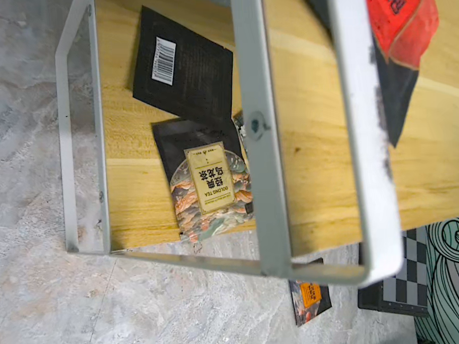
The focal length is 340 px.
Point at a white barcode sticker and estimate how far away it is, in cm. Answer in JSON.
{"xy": [162, 72], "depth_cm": 26.4}
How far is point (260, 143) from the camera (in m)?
0.096
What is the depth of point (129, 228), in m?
0.238
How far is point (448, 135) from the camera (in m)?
0.161
